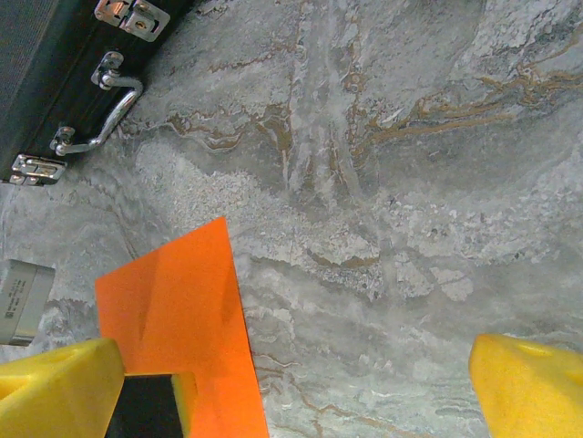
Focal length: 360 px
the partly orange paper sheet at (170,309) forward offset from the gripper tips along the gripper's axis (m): 0.14
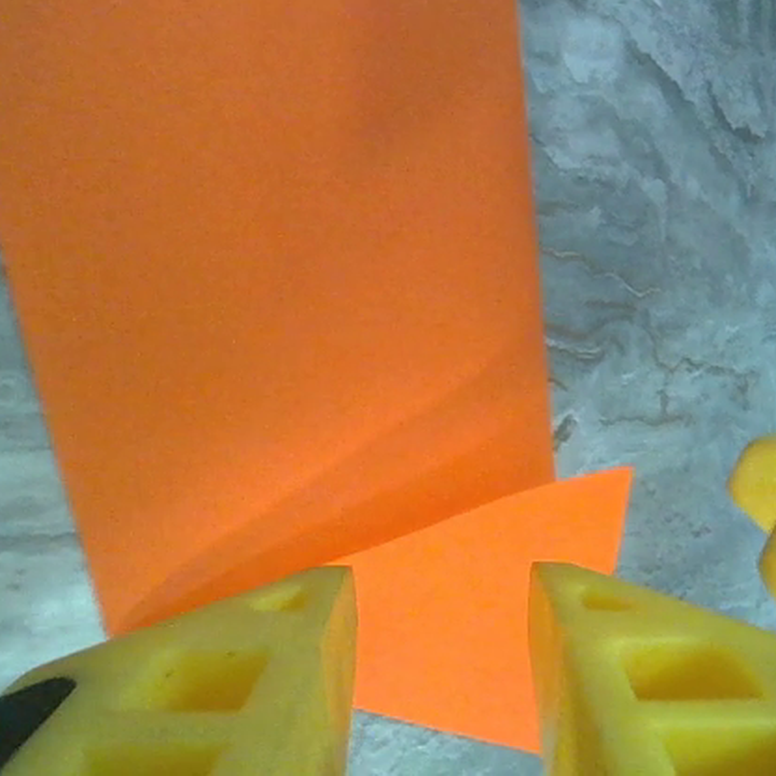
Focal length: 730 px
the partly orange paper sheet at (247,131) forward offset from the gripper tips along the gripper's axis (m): 0.04
